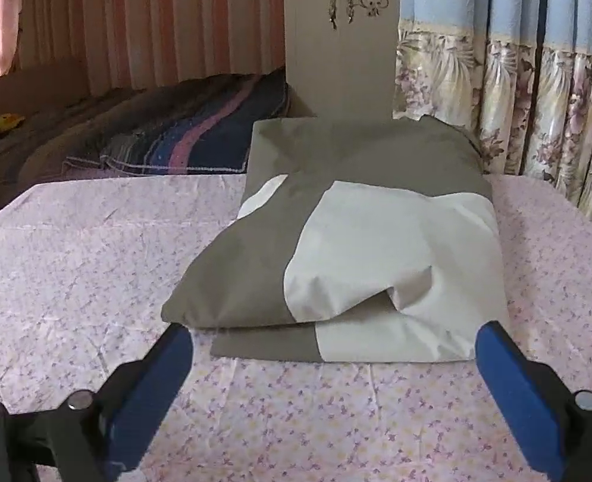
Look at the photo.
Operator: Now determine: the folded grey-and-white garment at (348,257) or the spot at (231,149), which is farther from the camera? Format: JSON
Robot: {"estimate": "spot at (231,149)"}
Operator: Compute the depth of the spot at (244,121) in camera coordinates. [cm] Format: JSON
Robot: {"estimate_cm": 162}
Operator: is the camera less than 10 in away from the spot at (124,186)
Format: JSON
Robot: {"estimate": false}
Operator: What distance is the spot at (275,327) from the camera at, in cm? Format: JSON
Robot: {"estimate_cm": 28}
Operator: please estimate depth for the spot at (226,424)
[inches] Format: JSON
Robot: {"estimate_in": 9}
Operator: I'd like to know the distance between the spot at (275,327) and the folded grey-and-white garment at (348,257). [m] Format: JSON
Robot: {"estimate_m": 0.08}
